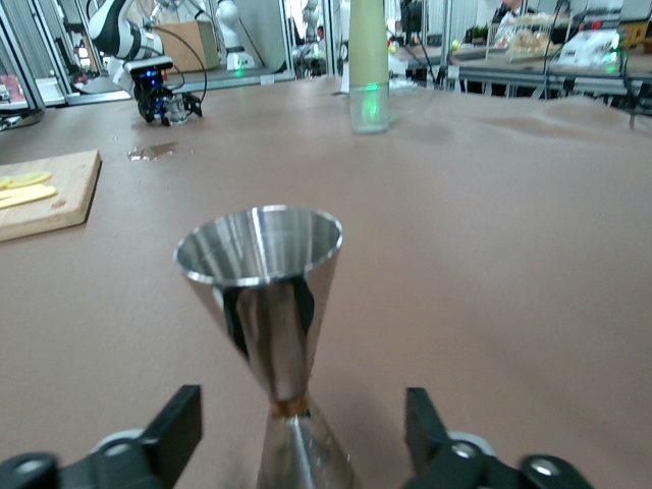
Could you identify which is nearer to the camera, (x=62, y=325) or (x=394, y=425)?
(x=394, y=425)

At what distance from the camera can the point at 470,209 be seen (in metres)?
0.40

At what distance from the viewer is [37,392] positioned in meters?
0.22

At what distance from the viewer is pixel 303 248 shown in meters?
0.13

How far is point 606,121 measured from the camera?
65.8cm

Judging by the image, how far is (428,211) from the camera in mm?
398

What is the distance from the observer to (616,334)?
224 mm

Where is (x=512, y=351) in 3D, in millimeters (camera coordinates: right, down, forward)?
(102, 58, 219)

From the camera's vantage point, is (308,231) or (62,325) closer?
(308,231)

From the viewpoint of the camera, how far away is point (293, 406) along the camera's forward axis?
0.416ft

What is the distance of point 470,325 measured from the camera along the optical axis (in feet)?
0.79

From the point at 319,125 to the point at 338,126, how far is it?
0.05 m

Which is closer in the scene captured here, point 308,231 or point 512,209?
point 308,231

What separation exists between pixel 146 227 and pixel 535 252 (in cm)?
37.3

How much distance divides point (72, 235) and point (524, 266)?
0.43 meters

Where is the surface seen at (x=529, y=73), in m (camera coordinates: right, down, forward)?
(0.795, -0.696, 1.558)

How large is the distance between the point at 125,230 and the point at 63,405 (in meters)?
0.24

